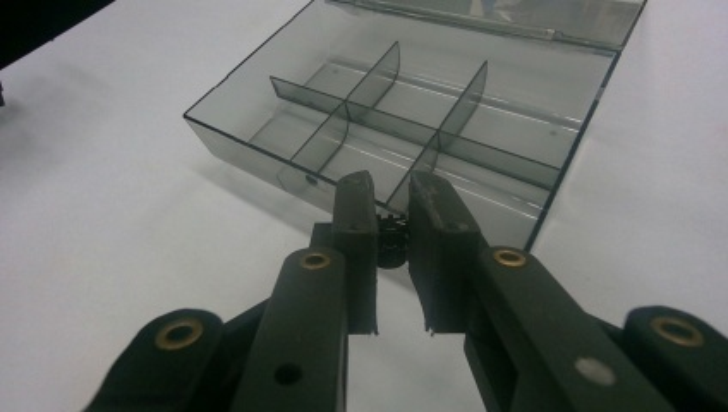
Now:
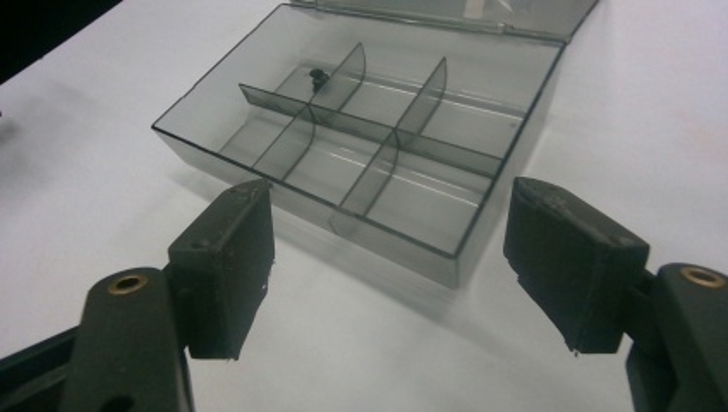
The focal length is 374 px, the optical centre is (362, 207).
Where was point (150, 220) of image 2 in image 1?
[172, 213]
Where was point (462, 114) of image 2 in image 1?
[500, 119]
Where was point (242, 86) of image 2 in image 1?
[274, 79]
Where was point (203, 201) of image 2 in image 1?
[230, 195]
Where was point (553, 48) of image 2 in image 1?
[606, 58]
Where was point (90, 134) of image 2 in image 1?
[104, 120]
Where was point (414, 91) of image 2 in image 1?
[452, 94]
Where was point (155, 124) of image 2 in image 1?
[187, 113]
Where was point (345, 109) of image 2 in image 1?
[379, 107]
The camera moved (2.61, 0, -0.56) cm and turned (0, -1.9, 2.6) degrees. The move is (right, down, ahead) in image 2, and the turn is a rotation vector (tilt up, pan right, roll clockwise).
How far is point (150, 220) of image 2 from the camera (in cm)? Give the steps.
Same point in image 1: (172, 213)
Lens distortion: small
Corrected for the turn = (172, 213) rotated by (0, 1.9, -2.6) degrees = (188, 221)
Disparity in x = 188 - 150 = 38 px
Pixels from centre = 188 - 362 = -174 px
Depth = (focal length * move right - pixels from centre * move ahead) / disparity = (374 * 2.61 - (-174) * (-0.56)) / 38 = (976.14 - 97.44) / 38 = 878.7 / 38 = 23.1 cm
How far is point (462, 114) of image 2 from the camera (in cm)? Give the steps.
Same point in image 1: (500, 119)
Lens distortion: small
Corrected for the turn = (500, 119) rotated by (0, 1.9, -2.6) degrees = (510, 111)
Disparity in x = 510 - 462 = 48 px
Pixels from centre = 510 - 362 = 148 px
Depth = (focal length * move right - pixels from centre * move ahead) / disparity = (374 * 2.61 - 148 * (-0.56)) / 48 = (976.14 - (-82.88)) / 48 = 1059.02 / 48 = 22.1 cm
